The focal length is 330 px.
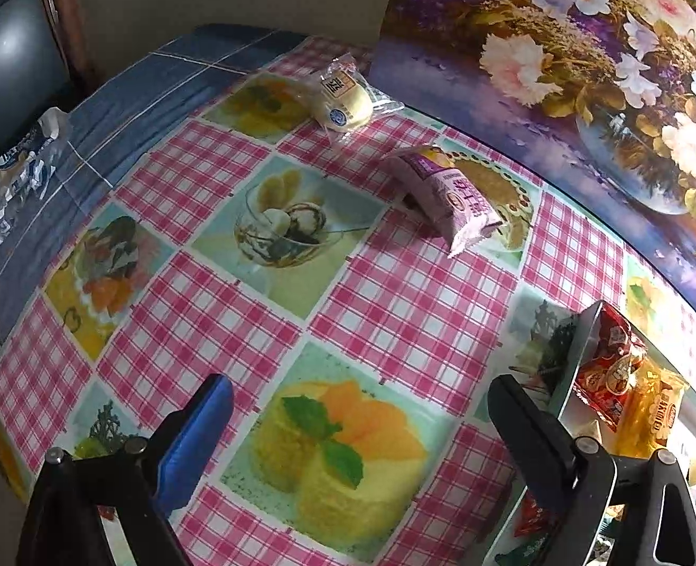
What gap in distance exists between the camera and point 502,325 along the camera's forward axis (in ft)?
0.73

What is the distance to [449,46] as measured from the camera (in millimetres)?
255

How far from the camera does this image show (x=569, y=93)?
220mm

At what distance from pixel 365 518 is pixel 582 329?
21.0 cm

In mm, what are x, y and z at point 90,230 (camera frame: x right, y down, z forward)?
(-252, -52, 240)

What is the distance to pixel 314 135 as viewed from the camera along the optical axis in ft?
0.97

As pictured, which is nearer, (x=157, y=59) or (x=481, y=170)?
(x=481, y=170)

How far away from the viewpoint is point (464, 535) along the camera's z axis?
15.9 cm

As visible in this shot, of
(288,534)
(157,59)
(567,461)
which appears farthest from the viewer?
(157,59)

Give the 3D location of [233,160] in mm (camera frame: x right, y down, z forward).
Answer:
(-108, -115, 278)

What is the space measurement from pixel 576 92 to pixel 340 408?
1.139 ft

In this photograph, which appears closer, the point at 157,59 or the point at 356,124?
the point at 356,124

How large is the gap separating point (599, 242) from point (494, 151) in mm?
151

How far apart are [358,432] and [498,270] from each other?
16.4 centimetres

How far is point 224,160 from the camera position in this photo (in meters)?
0.28

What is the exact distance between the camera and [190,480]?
0.233 feet

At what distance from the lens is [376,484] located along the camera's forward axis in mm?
175

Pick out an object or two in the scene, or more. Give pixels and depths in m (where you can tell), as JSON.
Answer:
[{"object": "tabletop", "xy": [413, 305], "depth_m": 0.226}, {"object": "clear-wrapped yellow bun", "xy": [347, 99]}, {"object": "purple snack packet", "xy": [447, 199], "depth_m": 0.225}, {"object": "flower painting", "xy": [598, 56]}]
